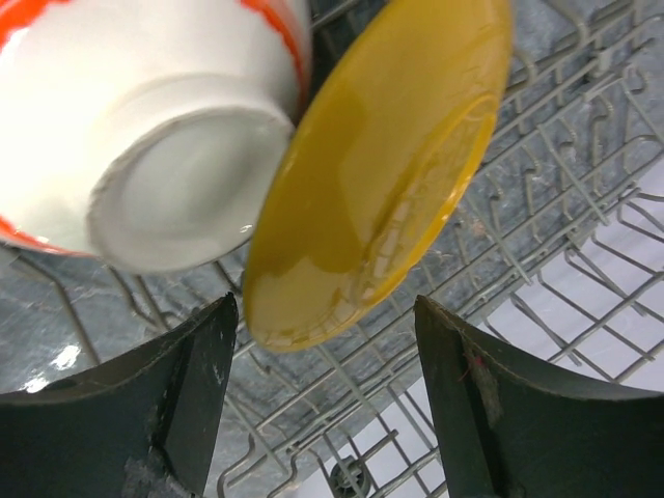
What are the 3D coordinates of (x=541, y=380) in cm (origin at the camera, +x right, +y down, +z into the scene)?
(3.9, 2.4, 7.4)

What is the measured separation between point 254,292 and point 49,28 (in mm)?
70

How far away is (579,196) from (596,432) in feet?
0.973

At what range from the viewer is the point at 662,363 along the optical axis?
1.012ft

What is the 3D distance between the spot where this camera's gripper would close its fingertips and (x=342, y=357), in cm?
14.1

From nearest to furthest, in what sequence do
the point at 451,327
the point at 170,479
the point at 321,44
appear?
1. the point at 170,479
2. the point at 451,327
3. the point at 321,44

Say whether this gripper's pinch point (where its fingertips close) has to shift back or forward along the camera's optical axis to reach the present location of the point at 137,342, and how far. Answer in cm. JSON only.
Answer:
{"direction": "forward", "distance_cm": 5.2}

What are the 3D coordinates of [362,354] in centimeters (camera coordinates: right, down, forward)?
(2.3, 7.3, 28.4)

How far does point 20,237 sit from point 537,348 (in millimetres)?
335

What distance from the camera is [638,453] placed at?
4.7 cm

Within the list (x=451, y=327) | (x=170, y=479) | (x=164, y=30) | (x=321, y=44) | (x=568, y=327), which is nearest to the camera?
(x=164, y=30)

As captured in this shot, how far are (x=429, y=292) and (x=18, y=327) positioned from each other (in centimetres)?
23.2

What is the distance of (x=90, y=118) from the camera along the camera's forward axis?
0.067 metres

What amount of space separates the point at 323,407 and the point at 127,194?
256mm

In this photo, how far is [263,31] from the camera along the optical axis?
0.081 meters

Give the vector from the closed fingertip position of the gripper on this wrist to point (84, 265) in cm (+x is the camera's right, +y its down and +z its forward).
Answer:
(-10.0, -1.4, 1.8)

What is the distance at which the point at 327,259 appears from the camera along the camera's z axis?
12.4 centimetres

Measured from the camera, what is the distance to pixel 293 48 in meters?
0.092

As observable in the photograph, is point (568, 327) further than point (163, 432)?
Yes

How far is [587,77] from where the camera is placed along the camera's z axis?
23.7 cm

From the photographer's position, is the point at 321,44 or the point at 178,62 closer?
the point at 178,62

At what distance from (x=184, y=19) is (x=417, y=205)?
0.096 metres

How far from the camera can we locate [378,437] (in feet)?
1.044

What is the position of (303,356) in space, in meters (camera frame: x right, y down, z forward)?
(-0.017, 0.069, 0.262)

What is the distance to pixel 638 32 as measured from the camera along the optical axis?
9.15 inches

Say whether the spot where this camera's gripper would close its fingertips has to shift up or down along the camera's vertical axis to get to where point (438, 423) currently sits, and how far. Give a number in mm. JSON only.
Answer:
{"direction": "down", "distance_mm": 30}

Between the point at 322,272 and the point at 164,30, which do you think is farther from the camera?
the point at 322,272
